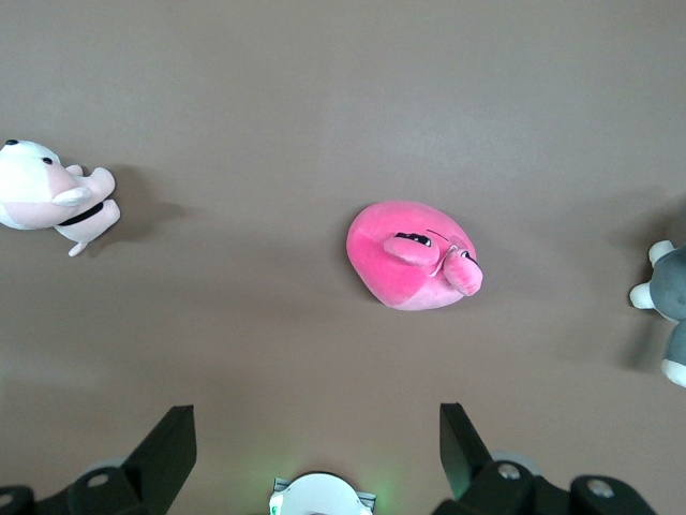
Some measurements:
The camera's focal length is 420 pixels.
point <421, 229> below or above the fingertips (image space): Above
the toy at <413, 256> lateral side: Right
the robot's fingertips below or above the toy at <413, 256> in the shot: Below
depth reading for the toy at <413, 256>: 47 cm
